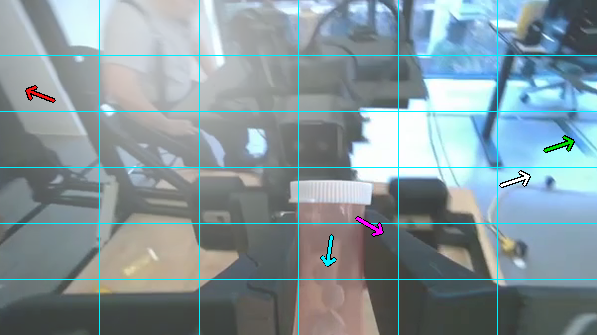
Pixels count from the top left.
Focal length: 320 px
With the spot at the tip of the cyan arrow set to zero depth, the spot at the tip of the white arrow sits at 2.0m.
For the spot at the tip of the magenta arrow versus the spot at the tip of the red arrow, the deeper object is the spot at the tip of the red arrow.
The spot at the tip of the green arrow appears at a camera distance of 2.4m.
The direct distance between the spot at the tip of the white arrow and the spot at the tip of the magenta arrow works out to 2.5m.
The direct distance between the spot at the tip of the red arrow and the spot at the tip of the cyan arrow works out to 3.5m.
